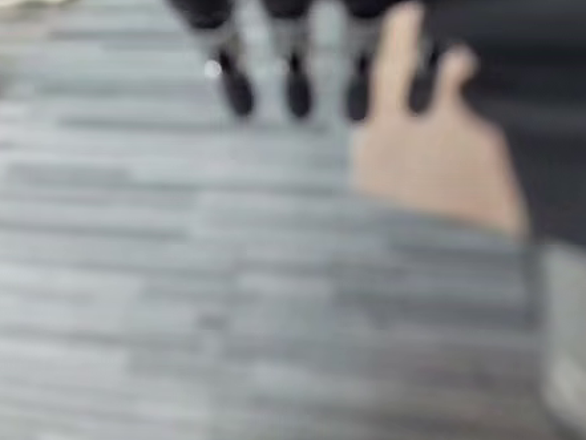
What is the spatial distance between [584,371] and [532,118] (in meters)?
0.10

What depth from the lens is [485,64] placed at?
9.2 centimetres

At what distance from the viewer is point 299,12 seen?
0.11 meters

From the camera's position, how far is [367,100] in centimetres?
14.0

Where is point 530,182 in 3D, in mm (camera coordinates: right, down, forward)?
(63, -10, 105)

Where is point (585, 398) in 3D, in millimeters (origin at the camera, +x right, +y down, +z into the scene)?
(107, 66, 138)

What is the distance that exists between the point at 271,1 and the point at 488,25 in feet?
0.16

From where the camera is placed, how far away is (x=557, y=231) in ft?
0.36

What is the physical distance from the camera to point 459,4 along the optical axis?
8.3 cm

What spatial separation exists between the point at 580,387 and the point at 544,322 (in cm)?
2.9

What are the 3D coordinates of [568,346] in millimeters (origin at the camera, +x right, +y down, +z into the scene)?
(94, 43, 131)

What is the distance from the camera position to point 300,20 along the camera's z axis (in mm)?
121

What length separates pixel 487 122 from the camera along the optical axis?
10.3 cm

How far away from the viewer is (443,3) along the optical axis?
0.262 feet

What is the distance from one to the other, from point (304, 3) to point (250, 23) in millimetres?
670

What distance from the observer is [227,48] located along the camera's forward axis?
0.416ft

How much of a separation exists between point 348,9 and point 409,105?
4.9 centimetres
